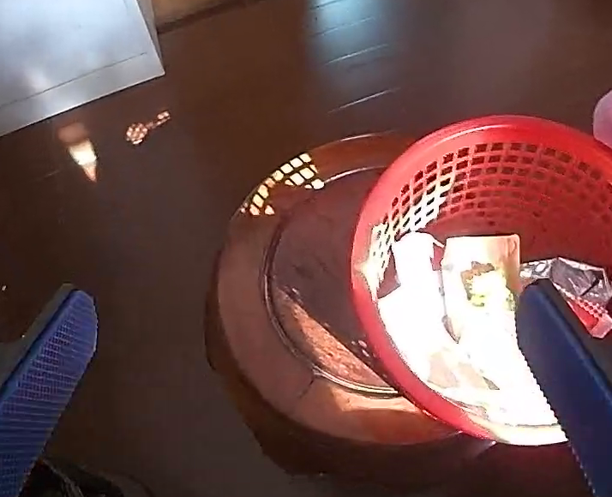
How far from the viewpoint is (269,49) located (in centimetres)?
120.5

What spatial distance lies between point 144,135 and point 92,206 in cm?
19.6

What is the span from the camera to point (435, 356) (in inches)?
11.94

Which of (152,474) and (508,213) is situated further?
(152,474)

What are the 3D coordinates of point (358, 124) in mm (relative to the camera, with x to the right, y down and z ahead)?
(110, -255, 1067)

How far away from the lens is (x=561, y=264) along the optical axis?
346mm

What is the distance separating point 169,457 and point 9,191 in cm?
68.0

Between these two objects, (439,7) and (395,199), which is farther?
(439,7)

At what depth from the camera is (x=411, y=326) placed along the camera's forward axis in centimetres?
32.1

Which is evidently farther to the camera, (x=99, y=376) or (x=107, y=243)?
(x=107, y=243)

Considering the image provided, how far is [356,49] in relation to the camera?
1.186 meters

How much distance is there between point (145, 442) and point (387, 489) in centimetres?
37.6

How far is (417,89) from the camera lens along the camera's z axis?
110.3 centimetres

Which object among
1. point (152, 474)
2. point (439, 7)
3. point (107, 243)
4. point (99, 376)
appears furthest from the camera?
point (439, 7)

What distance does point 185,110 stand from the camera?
111.0cm

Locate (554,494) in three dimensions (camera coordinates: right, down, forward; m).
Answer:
(0.360, 0.386, 0.668)

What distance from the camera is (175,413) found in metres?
0.802

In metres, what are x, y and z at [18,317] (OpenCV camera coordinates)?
(-0.540, 0.154, 0.895)

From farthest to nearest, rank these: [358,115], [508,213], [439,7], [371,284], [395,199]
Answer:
1. [439,7]
2. [358,115]
3. [508,213]
4. [395,199]
5. [371,284]

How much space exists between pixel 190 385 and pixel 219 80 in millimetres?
690

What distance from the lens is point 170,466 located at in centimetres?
76.2

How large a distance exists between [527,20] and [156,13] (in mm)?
1050
